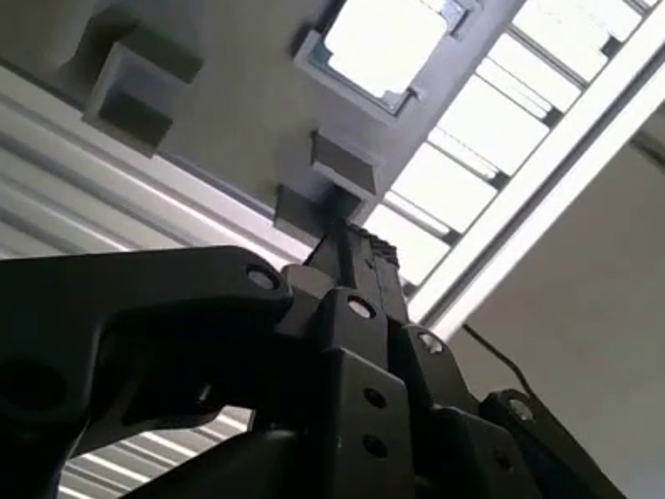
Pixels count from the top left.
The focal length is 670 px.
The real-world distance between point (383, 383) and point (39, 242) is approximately 0.313 m.
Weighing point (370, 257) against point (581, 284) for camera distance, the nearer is point (370, 257).
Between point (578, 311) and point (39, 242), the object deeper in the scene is point (578, 311).
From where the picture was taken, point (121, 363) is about 0.091 m away.
